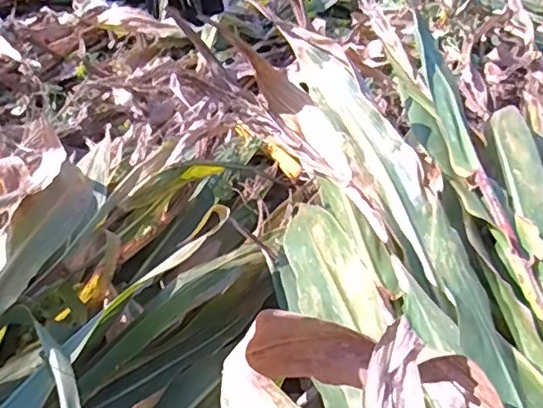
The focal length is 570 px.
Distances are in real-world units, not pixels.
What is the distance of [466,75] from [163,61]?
3.715 ft

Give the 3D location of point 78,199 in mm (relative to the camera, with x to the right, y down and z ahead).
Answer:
(-339, -8, 994)

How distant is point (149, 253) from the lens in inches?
47.00

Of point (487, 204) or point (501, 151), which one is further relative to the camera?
point (501, 151)

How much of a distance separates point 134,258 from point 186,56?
138.1 cm

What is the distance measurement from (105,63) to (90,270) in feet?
5.82

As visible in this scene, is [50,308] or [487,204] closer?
[487,204]

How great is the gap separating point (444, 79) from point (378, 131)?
0.916 feet

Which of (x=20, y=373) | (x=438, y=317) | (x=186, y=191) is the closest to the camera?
(x=438, y=317)

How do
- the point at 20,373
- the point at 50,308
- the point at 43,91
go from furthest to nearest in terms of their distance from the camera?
the point at 43,91 > the point at 50,308 > the point at 20,373

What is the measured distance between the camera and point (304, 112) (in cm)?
103.1

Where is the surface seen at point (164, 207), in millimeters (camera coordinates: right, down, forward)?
(-231, 7, 1227)

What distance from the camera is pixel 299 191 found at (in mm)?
1218

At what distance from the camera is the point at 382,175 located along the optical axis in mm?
808

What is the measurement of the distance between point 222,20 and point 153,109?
0.68 meters

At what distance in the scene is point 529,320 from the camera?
623 mm

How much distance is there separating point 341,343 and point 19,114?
5.842ft

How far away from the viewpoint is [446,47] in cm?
213.2

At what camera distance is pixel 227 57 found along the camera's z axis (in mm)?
2431

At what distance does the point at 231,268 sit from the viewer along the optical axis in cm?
101.5

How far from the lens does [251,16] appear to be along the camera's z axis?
2.70 meters

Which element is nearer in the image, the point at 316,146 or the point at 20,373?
the point at 20,373

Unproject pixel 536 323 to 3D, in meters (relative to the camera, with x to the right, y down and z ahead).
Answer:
(0.289, 0.130, 0.617)
